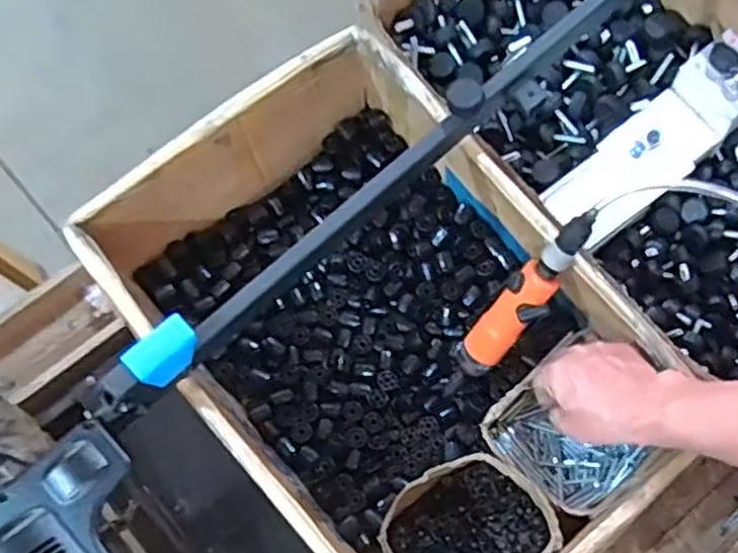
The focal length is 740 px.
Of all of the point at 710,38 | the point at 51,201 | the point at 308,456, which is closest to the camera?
the point at 308,456

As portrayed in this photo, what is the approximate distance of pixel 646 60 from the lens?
0.847 metres

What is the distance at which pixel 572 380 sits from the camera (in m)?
0.616

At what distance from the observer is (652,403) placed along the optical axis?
1.798ft

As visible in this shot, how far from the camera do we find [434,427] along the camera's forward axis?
30.01 inches

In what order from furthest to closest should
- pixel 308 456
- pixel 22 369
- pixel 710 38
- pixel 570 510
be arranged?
pixel 22 369 → pixel 710 38 → pixel 308 456 → pixel 570 510

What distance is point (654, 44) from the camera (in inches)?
33.32

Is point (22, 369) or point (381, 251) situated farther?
point (22, 369)

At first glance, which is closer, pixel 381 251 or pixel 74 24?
pixel 381 251

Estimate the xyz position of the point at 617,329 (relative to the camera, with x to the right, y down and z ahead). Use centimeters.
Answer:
(23.2, 5.1, 65.9)

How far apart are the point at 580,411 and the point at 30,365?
651 mm

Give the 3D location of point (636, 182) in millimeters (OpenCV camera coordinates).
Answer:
(289, -96, 779)

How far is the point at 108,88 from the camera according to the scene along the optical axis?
1.864 meters

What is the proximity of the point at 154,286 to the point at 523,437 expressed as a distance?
0.415 metres

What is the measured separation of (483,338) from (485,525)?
0.623 feet

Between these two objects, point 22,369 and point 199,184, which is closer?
point 199,184

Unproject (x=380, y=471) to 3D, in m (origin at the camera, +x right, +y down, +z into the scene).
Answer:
(0.014, 0.201, 0.729)

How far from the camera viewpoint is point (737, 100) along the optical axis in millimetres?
775

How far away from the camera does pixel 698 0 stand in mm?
824

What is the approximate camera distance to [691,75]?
0.803m

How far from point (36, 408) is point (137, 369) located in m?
0.333

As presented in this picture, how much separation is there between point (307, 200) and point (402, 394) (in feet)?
0.804

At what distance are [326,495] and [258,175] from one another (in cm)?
34.5
